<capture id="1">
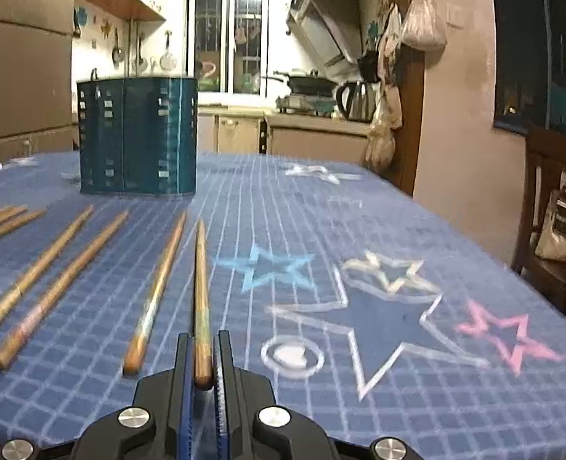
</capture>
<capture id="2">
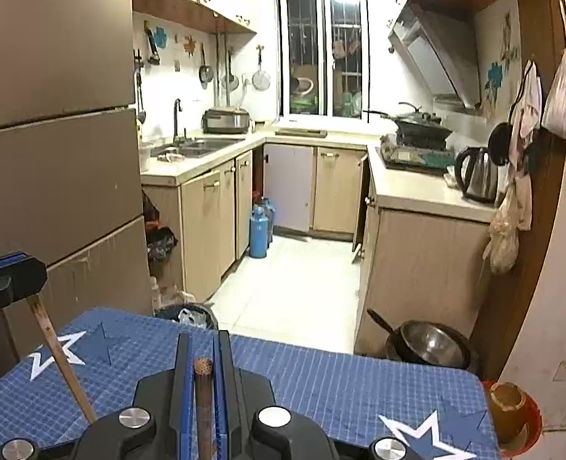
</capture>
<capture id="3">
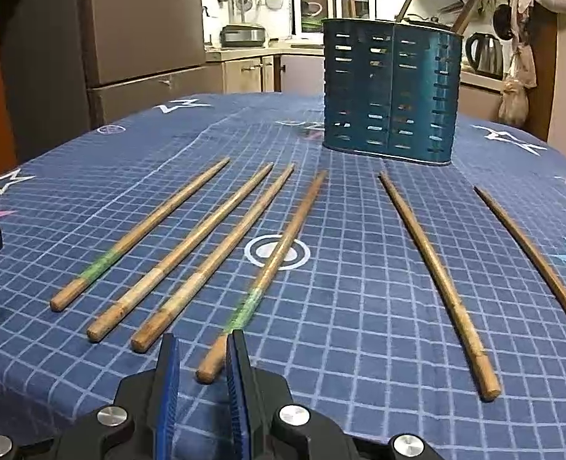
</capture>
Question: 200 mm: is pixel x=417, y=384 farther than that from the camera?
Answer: no

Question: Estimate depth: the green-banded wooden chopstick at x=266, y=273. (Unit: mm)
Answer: 182

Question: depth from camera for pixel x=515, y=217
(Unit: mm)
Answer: 272

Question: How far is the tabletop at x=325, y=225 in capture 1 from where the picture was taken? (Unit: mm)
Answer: 359

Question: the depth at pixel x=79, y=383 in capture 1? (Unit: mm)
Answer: 124

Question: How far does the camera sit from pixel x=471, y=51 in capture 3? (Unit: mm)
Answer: 1493

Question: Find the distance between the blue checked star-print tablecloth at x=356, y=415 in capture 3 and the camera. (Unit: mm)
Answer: 116

